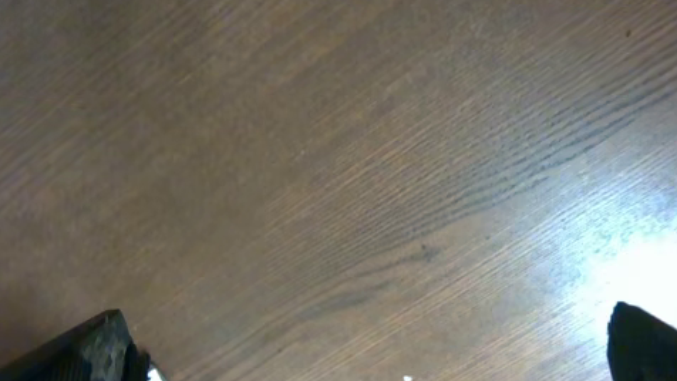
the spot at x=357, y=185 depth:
273 mm
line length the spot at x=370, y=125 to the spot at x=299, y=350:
149 mm
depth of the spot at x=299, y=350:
298 mm
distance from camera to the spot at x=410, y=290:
285 mm
